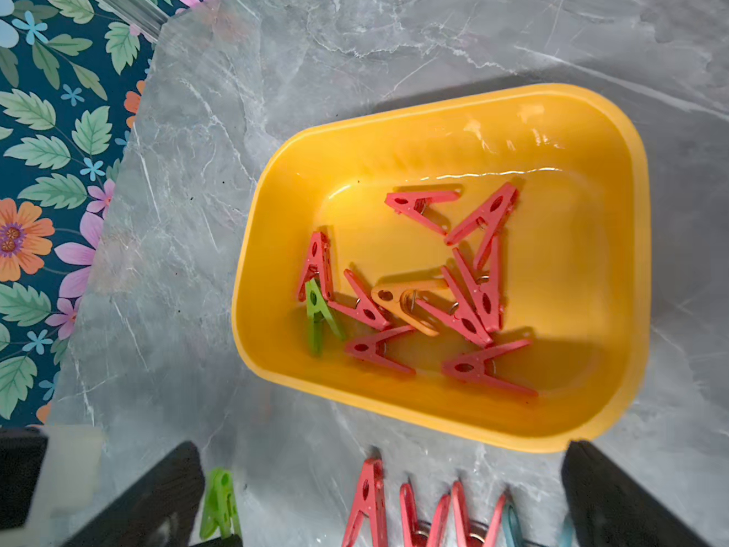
How much should the hand move in the plane at right angles to the fingers to point right at the red clothespin at (370, 508)? Reply in plain English. Move 0 inches left and 6 inches down to align with the red clothespin at (370, 508).
Checking: how far is the red clothespin at (370, 508) from my camera right now? Reply in plain English. About 9 inches from the camera.
